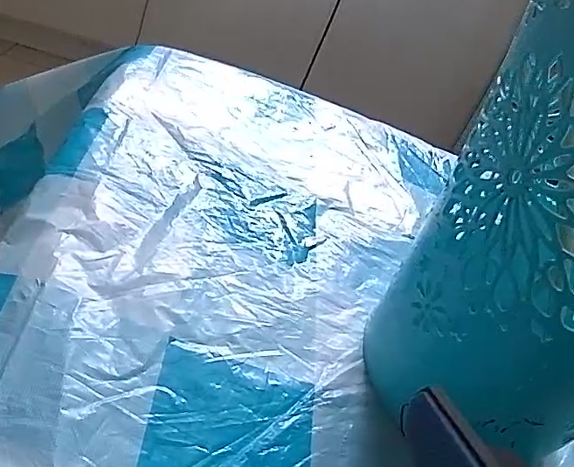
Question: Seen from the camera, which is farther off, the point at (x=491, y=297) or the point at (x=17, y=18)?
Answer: The point at (x=17, y=18).

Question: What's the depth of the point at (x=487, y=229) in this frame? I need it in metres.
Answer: 0.155 m.

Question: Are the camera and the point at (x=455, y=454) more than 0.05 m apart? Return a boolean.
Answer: True

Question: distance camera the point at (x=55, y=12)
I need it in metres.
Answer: 1.068 m.

